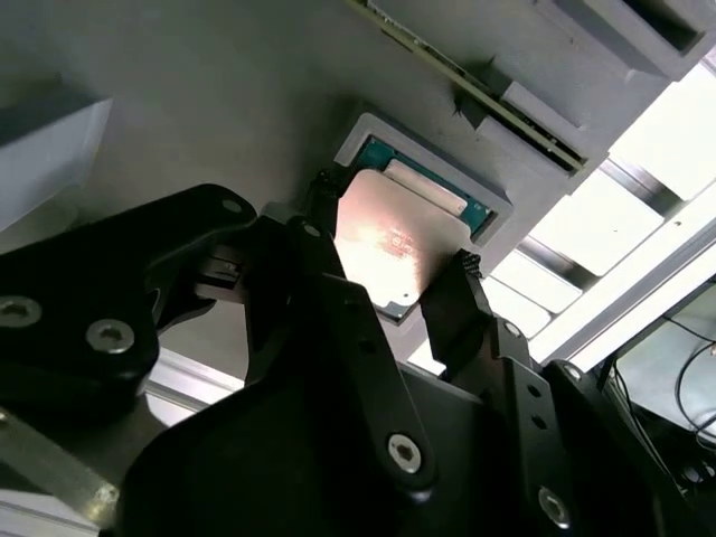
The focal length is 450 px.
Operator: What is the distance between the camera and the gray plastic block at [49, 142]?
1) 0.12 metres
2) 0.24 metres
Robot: 1) 0.12 metres
